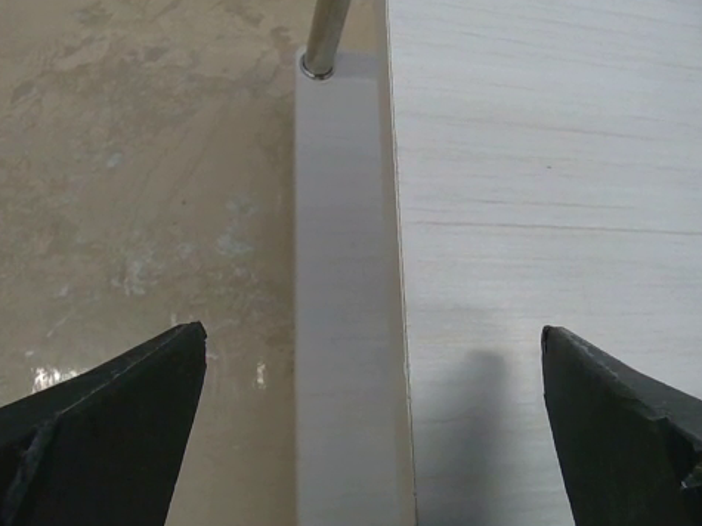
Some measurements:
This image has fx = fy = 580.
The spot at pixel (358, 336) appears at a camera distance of four hundred forty-four millimetres.
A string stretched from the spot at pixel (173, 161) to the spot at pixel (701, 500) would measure five hundred six millimetres.
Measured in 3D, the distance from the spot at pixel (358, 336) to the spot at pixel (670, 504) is three hundred seventy millimetres.
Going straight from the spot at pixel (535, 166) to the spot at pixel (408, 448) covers ninety-six millimetres.
